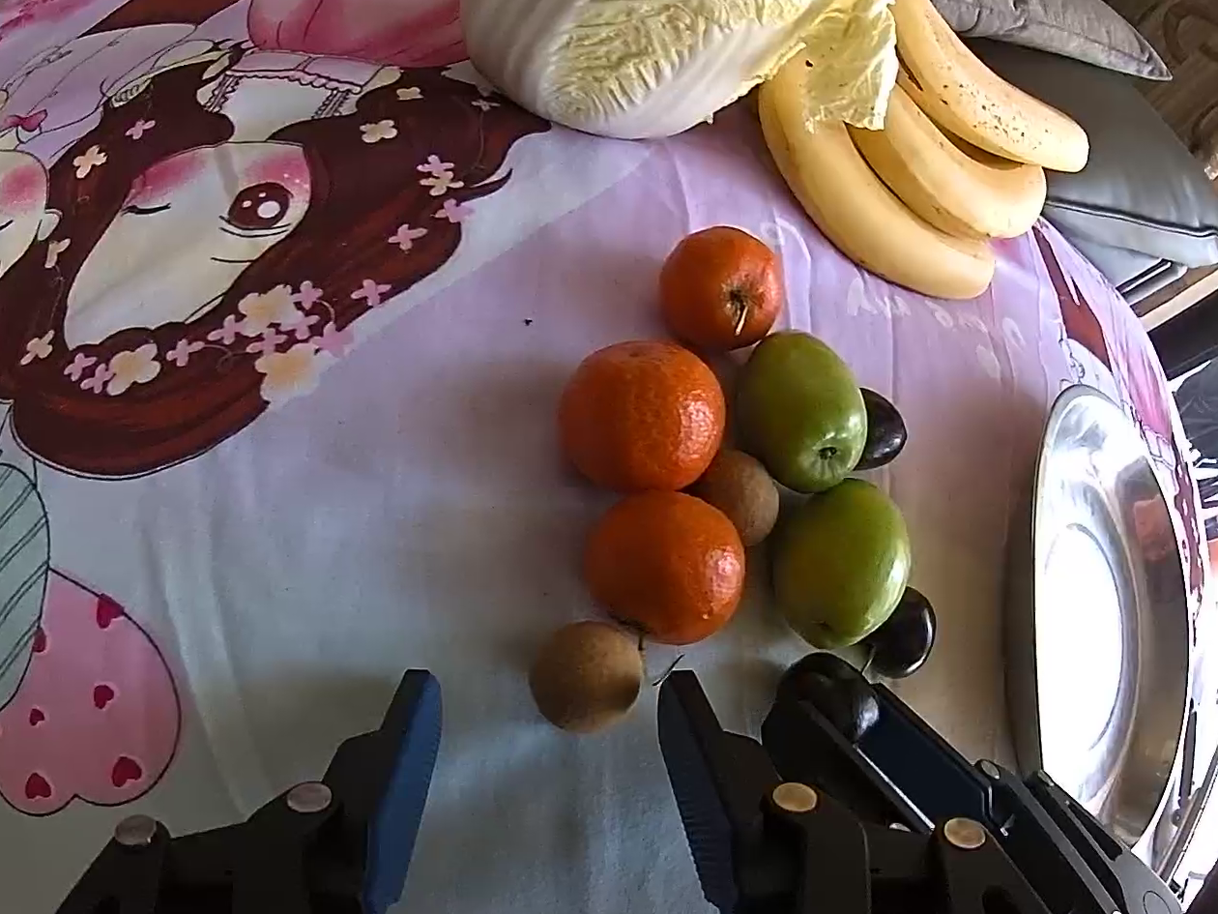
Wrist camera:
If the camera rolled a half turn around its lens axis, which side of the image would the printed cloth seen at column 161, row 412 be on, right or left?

right

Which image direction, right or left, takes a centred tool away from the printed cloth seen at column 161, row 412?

right

